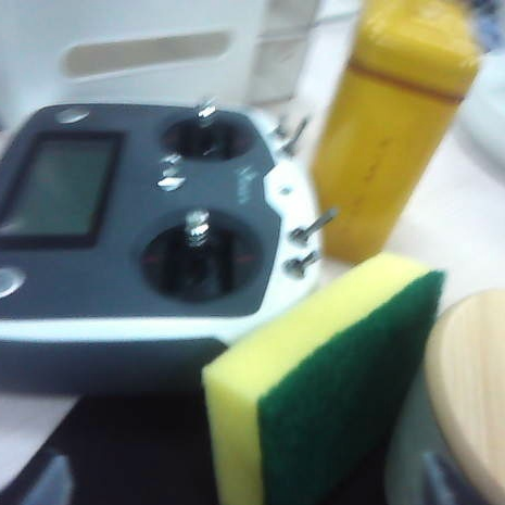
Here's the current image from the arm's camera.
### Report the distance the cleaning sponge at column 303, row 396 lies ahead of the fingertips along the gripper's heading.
5.0 centimeters

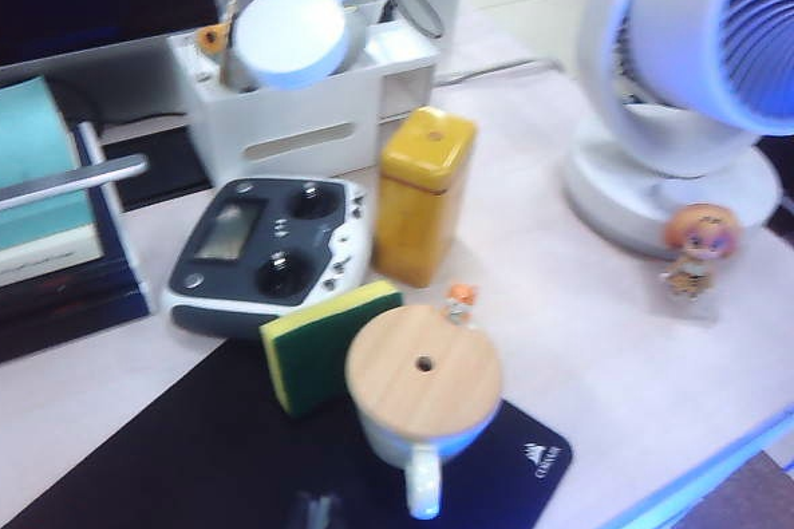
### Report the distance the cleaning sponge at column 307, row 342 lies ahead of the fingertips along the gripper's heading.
28.5 centimeters

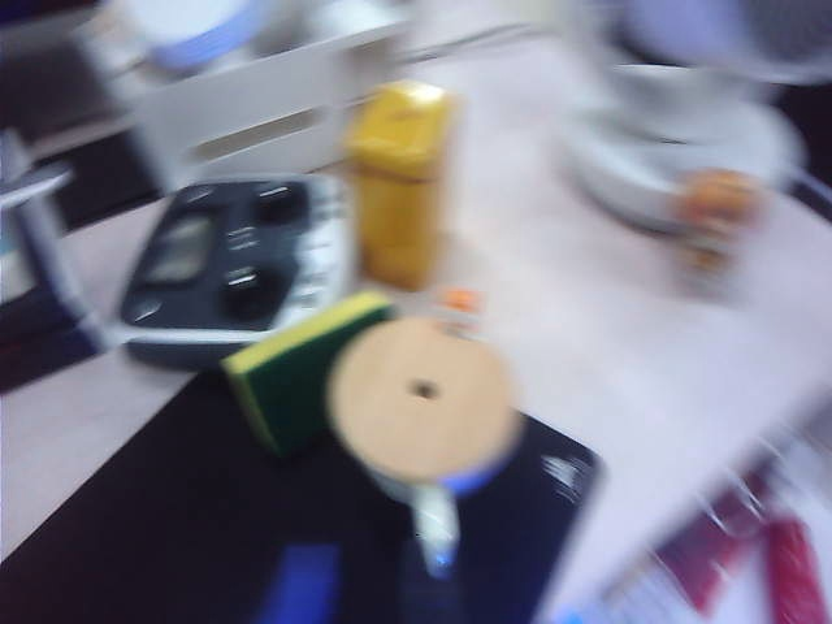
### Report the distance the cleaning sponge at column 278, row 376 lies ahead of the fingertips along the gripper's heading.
22.4 centimeters

